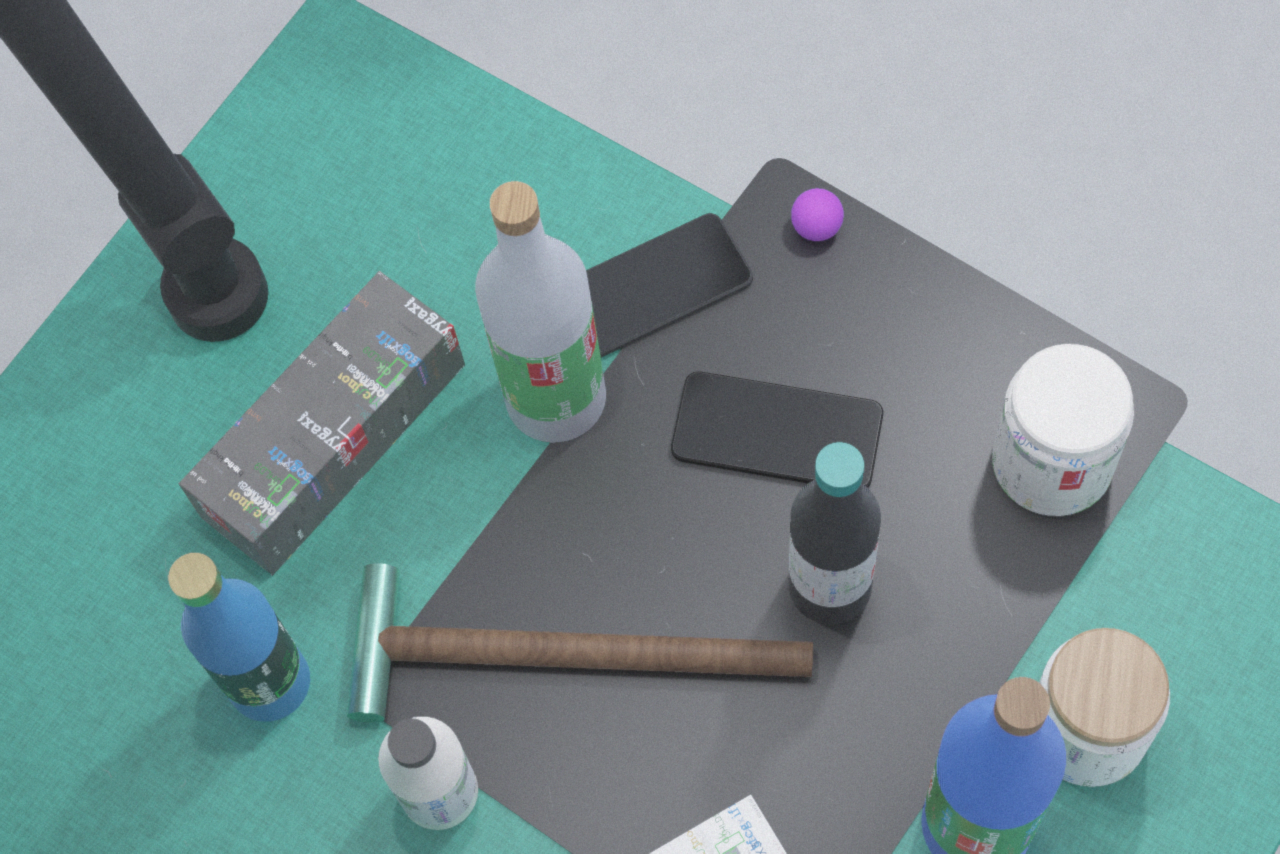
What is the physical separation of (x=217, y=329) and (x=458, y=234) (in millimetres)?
200

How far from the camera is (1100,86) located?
2605mm

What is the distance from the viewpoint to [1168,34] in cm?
262.8

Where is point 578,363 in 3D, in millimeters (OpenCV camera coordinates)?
(-43, -44, 1553)

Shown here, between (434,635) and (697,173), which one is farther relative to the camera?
(697,173)

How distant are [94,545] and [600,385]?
39.3cm

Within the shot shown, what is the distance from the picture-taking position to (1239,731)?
60.90 inches

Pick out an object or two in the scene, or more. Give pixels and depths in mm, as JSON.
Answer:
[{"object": "hammer", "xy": [537, 649], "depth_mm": 1569}]

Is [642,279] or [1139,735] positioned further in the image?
[642,279]

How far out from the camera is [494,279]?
146.8cm

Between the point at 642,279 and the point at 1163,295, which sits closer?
the point at 642,279

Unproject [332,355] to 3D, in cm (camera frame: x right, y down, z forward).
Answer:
(-22.4, -5.2, 161.8)

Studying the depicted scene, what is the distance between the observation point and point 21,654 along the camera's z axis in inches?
63.63

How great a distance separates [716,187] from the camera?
258.0 cm

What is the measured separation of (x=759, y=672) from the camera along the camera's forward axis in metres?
1.563

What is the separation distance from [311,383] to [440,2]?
3.908ft

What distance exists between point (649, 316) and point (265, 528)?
333 mm

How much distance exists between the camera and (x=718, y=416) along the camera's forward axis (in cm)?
164.9
